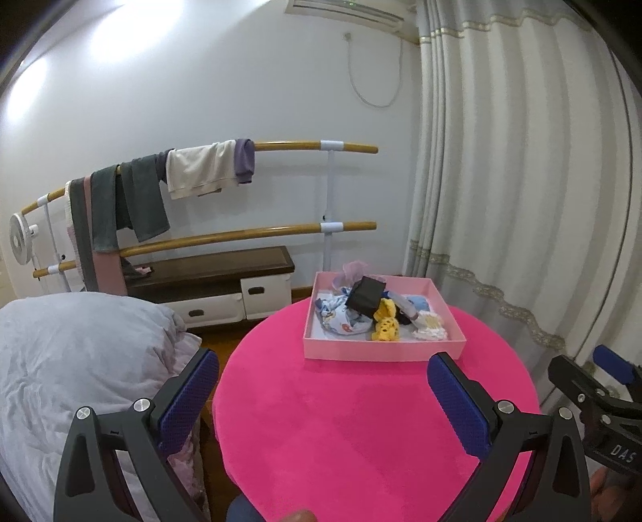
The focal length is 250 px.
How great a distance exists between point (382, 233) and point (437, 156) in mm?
726

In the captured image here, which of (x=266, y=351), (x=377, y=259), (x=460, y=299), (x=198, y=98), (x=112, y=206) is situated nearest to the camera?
(x=266, y=351)

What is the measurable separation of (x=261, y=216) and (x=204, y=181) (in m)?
0.528

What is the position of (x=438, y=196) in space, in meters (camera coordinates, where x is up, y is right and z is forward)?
(0.542, 0.767, 1.454)

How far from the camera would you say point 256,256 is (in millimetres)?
1492

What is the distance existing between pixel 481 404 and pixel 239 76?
166.7 centimetres

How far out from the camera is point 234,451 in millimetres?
244

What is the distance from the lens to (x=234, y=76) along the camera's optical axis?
104.1 cm

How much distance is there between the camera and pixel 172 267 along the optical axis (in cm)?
135.0

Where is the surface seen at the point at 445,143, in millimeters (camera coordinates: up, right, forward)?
(839, 761, 1237)

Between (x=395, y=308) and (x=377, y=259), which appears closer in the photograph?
(x=395, y=308)

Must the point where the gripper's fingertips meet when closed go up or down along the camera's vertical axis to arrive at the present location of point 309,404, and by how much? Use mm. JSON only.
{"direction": "down", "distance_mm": 140}

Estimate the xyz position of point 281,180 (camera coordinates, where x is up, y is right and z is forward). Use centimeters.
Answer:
(61.4, -24.6, 145.1)

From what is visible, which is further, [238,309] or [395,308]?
[238,309]

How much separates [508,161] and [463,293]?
2.836 feet

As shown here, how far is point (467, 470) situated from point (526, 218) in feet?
3.935

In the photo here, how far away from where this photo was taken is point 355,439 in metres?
0.269

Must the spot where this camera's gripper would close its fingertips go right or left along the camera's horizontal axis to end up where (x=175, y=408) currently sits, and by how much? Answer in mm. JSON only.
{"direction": "left", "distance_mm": 45}

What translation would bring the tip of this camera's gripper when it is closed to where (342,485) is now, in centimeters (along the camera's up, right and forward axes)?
(-19.5, 2.3, 7.9)

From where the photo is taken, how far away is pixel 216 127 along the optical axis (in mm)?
1168

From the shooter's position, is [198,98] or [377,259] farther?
[377,259]

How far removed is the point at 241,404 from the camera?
1.026 ft

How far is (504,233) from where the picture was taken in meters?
1.044

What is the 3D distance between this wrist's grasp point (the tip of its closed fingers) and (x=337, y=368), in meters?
0.275

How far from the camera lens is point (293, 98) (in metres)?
1.217

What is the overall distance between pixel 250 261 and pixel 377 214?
3.146 ft

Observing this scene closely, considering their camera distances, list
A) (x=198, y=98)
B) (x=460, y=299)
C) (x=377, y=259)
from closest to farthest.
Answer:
(x=198, y=98)
(x=460, y=299)
(x=377, y=259)
